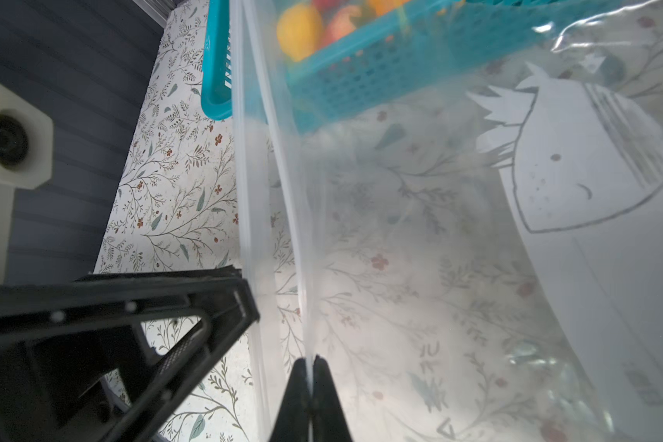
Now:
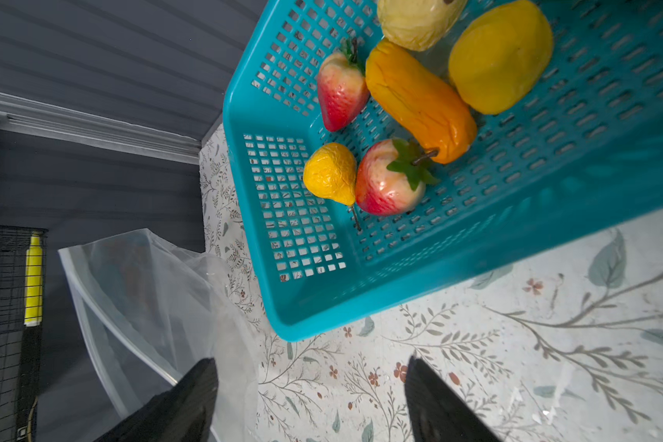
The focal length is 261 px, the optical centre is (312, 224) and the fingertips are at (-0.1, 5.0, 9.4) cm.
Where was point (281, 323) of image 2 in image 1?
[212, 103]
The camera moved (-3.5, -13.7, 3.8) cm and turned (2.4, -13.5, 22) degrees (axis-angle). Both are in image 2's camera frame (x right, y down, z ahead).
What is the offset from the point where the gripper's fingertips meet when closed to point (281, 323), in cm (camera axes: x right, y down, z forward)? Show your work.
Same point in image 1: (212, 103)
Lens distortion: small, but non-square pixels can throw off triangulation
Depth by eye ≈ 21.6 cm
Right of the camera ≈ -2.5 cm
Down from the camera ≈ 7.7 cm
Offset = (right, down, depth) - fingertips = (-2.5, 7.7, 21.6) - (-0.1, 5.0, 9.4) = (-2.4, 2.7, 12.2) cm
Between the fingers? no
